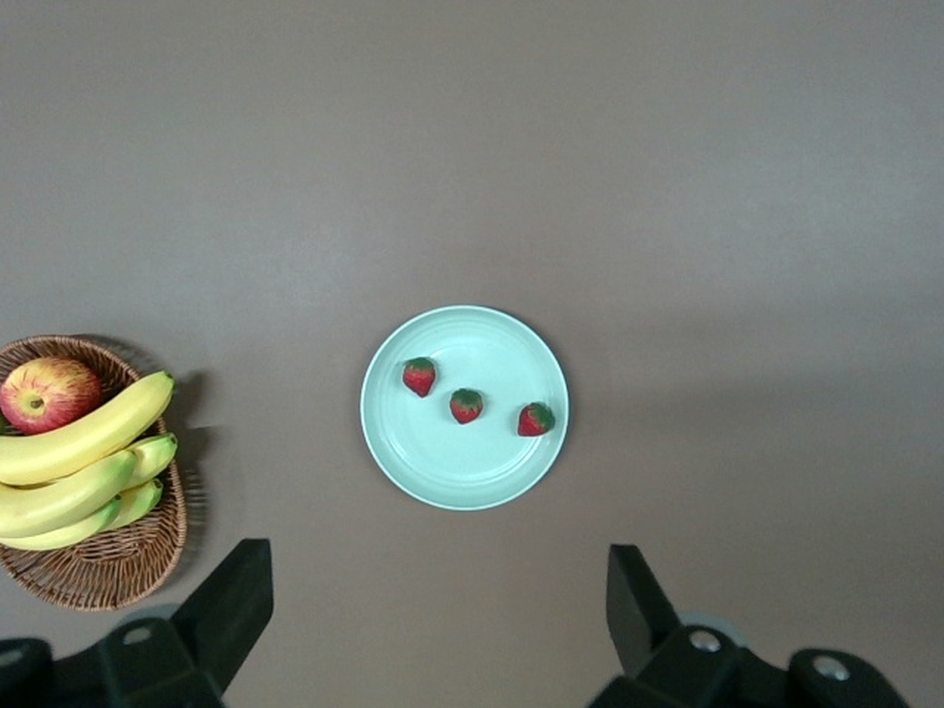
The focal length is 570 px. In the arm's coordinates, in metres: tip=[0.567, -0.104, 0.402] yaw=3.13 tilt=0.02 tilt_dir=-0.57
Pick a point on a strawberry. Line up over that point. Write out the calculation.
Strawberry: pixel (466, 401)
Going straight down, the gripper lands at: (472, 394)
Offset right in the picture ~ -0.006 m
Offset up in the picture ~ -0.006 m
Picture right, in the arm's axes = (cos(yaw), sin(yaw)) = (cos(3.13), sin(3.13)) = (-1.000, 0.012)
Picture up, in the arm's axes = (-sin(yaw), cos(yaw)) = (-0.012, -1.000)
Move = offset right * picture right + offset up * picture up = -0.006 * (-1.000, 0.012) + (-0.006) * (-0.012, -1.000) = (0.006, 0.006) m
New position = tip + move = (0.567, -0.104) + (0.006, 0.006) = (0.573, -0.098) m
Length of the move = sqrt(0.006**2 + 0.006**2) = 0.008 m
Lined up before the move (within 0.02 m)? 0.008 < 0.02, so yes
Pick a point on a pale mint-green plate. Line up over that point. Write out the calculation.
Pale mint-green plate: pixel (474, 465)
Going straight down, the gripper lands at: (472, 394)
Offset right in the picture ~ -0.001 m
Offset up in the picture ~ -0.074 m
Picture right, in the arm's axes = (cos(yaw), sin(yaw)) = (cos(3.13), sin(3.13)) = (-1.000, 0.012)
Picture up, in the arm's axes = (-sin(yaw), cos(yaw)) = (-0.012, -1.000)
Move = offset right * picture right + offset up * picture up = -0.001 * (-1.000, 0.012) + (-0.074) * (-0.012, -1.000) = (0.002, 0.074) m
New position = tip + move = (0.567, -0.104) + (0.002, 0.074) = (0.569, -0.030) m
Length of the move = sqrt(0.002**2 + 0.074**2) = 0.074 m
Lined up before the move (within 0.02 m)? 0.074 >= 0.02, so no
